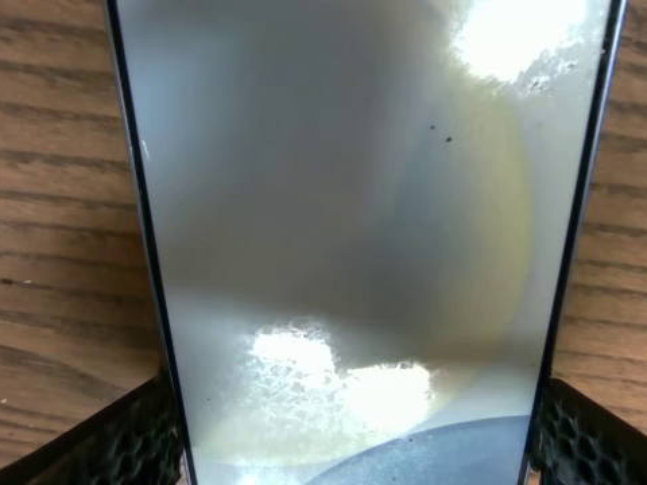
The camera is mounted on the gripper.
the surface at column 506, row 464 camera depth	9.5 cm
depth to the surface at column 580, row 194	7.5 cm
the surface at column 69, row 404 depth	10.2 cm
camera range to the surface at column 628, row 43	7.3 cm
the surface at column 271, row 167 range from camera	7.3 cm
